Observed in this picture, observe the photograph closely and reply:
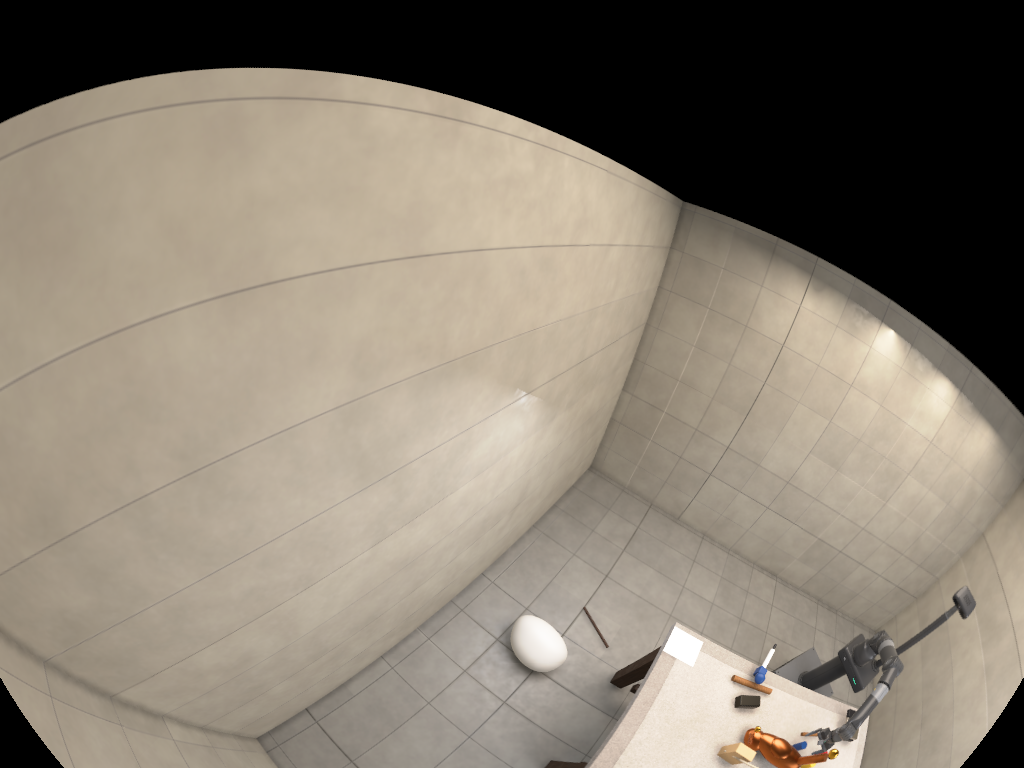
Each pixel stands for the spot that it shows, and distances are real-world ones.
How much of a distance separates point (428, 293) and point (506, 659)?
208.3 centimetres

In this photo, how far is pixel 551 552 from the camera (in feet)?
7.99

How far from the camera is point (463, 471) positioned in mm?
1302

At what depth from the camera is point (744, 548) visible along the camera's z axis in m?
2.47

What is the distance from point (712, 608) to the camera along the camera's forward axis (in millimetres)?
2068

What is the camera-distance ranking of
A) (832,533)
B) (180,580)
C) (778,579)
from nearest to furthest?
(180,580)
(832,533)
(778,579)

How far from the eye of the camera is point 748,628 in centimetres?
188.4

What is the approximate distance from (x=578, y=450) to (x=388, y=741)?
234.0 centimetres

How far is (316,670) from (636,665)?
163.5 centimetres

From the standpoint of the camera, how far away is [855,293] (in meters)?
1.45

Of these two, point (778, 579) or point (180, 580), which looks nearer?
point (180, 580)

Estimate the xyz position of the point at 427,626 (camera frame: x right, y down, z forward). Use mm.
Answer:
(-520, 1493, 1796)

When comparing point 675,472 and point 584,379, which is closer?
point 584,379

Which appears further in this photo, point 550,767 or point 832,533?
point 832,533

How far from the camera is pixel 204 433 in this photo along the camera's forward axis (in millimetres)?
462

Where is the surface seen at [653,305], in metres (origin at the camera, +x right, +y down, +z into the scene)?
(1.039, -0.576, 2.429)

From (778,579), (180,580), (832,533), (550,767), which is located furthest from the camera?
(778,579)

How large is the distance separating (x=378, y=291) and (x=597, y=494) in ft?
9.24

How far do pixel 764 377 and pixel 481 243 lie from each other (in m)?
2.22

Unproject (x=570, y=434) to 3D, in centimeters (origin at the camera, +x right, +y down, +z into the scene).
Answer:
(36.9, 31.9, 221.0)

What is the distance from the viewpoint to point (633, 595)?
2171 millimetres

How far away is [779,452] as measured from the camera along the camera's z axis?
2.10m

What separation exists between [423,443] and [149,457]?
29.26 inches
